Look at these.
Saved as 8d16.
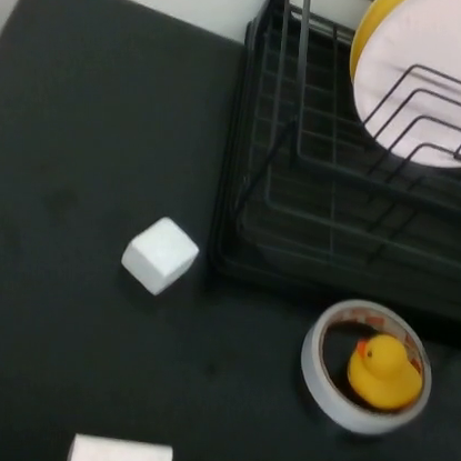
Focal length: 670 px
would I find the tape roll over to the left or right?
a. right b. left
a
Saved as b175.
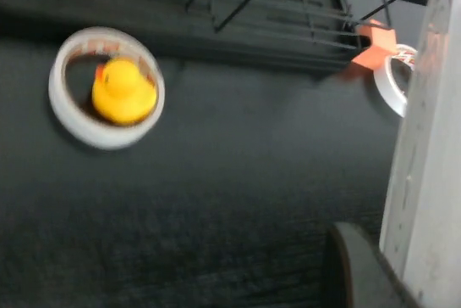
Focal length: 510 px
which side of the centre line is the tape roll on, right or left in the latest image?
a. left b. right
a
